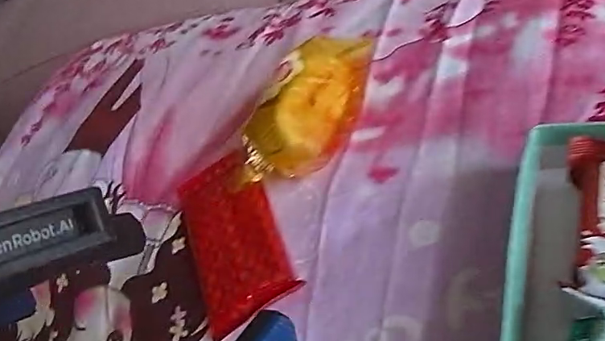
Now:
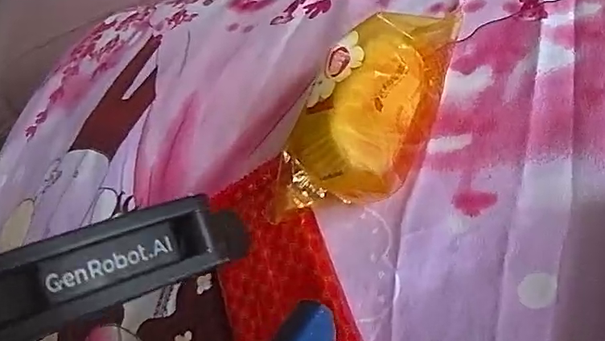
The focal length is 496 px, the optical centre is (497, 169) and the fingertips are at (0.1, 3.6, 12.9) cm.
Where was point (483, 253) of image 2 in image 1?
[386, 210]
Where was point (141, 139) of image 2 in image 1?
[129, 140]
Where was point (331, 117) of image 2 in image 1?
[277, 110]
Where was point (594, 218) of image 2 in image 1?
[471, 182]
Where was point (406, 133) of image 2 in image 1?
[335, 124]
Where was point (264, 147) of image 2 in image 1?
[229, 142]
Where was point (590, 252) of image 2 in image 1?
[466, 205]
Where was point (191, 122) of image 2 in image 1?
[170, 125]
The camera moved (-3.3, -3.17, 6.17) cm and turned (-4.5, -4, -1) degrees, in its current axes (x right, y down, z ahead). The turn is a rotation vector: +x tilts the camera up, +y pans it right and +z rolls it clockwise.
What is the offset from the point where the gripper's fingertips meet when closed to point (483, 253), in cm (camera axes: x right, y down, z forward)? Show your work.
Match in image 1: (386, 210)
Lens distortion: small
Corrected for the turn = (386, 210) rotated by (4.5, 4, 1) degrees = (422, 169)
Parallax in y = 169 - 253 = -84 px
Pixels from centre = 169 - 169 = 0 px
Depth = (focal length * move down - pixels from centre * move ahead) / parallax = (496 * (-3.17) - 0 * 6.17) / (-84) = (-1572.32 - 0) / (-84) = -1572.32 / (-84) = 18.7 cm
Right of the camera = (x - centre x) * depth / focal length = (483 - 497) * 18.7 / 496 = -0.5 cm
Down from the camera = (y - centre y) * depth / focal length = (253 - 169) * 18.7 / 496 = 3.2 cm
Offset = (right, down, depth) - fingertips = (-0.5, 3.2, 18.7) - (0.1, 3.6, 12.9) = (-0.6, -0.4, 5.8) cm
Between the fingers? no
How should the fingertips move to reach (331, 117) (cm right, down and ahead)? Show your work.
Match in image 1: (277, 110)
Lens distortion: too large to triangulate
Depth ~ 17.7 cm
Right of the camera ~ -6.2 cm
Down from the camera ~ -1.9 cm
Offset = (right, down, depth) - fingertips = (-6.2, -1.9, 17.7) - (0.1, 3.6, 12.9) = (-6.3, -5.5, 4.8) cm
Between the fingers? no
